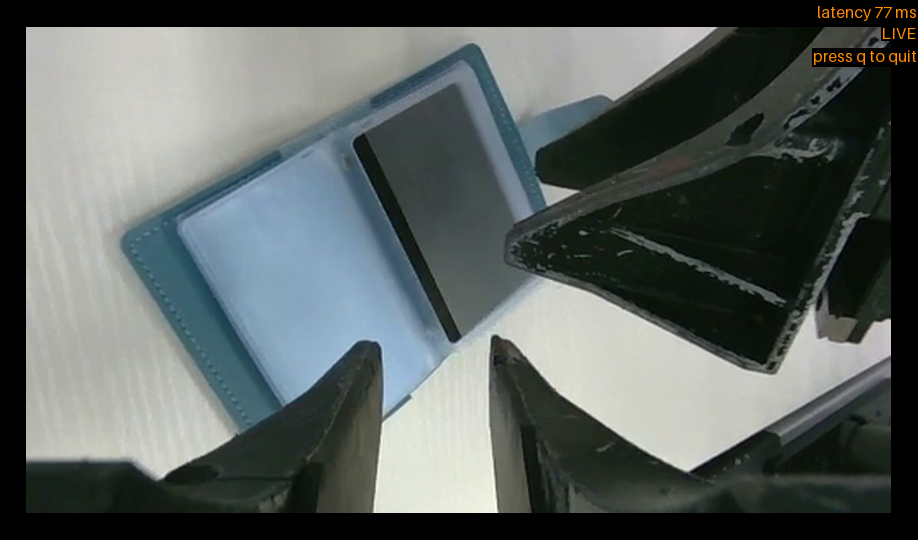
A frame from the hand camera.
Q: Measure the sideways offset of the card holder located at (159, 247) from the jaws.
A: left: 82 millimetres
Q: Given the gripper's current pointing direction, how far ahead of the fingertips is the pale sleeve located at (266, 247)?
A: about 55 millimetres
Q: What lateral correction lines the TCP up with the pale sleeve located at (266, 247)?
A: left: 53 millimetres
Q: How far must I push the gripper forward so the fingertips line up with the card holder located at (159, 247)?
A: about 47 millimetres
